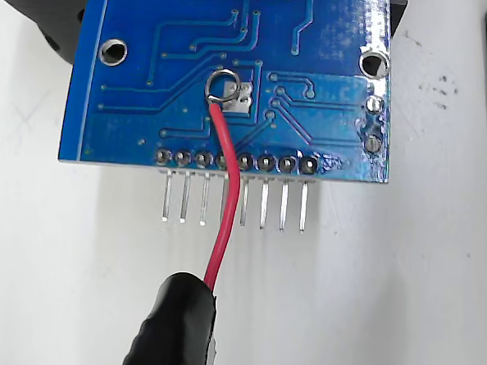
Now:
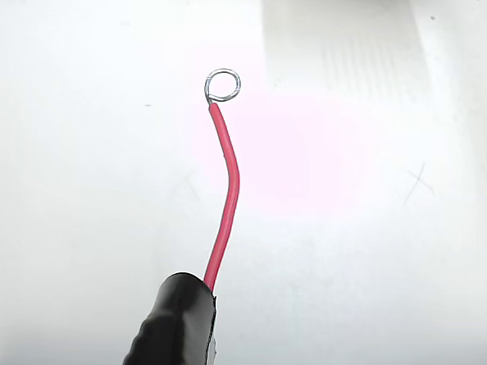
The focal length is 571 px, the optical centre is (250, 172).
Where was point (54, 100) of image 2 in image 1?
out of view
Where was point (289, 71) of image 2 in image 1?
[122, 259]
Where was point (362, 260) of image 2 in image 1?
out of view
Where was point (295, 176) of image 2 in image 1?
out of view
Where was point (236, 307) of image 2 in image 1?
out of view
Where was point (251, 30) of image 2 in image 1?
[85, 190]
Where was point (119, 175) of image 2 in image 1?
out of view
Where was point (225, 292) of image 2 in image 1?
out of view
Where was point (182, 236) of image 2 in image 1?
out of view
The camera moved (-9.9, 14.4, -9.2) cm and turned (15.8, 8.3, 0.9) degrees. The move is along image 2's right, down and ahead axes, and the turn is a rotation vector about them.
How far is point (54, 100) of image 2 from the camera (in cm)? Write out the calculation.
In image 1: out of view, so can't triangulate
Depth by eye ≈ 27.0 cm
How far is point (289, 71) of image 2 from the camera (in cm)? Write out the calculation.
In image 1: (122, 259)
Lens distortion: small
Without the rotation = (122, 259) rotated by (-15.8, -8.3, -0.9) degrees = (18, 444)
Parallax in y = 444 - 71 = 373 px
Pixels from centre = 444 - 172 = 272 px
Depth = (focal length * move down - pixels from centre * move ahead) / parallax = (571 * 14.4 - 272 * (-9.2)) / 373 = (8222.4 - (-2502.4)) / 373 = 10724.8 / 373 = 28.8 cm
